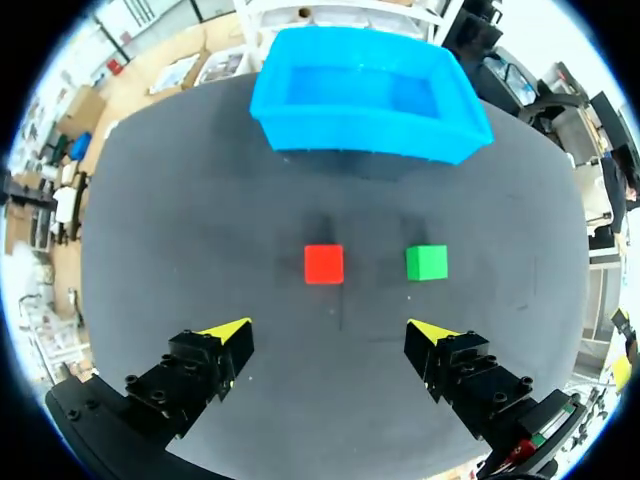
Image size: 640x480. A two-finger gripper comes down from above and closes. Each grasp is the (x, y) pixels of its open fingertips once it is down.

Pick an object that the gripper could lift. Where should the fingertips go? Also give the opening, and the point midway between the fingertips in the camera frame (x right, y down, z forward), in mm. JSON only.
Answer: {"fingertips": [[412, 231], [417, 295]], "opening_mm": 63, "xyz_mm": [84, 18, 192]}

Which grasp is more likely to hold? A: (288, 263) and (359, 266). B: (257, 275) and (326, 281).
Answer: A

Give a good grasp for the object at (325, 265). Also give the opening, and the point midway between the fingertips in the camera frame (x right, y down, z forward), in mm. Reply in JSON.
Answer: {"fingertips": [[295, 264], [351, 263]], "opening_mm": 51, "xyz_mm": [-5, 18, 189]}

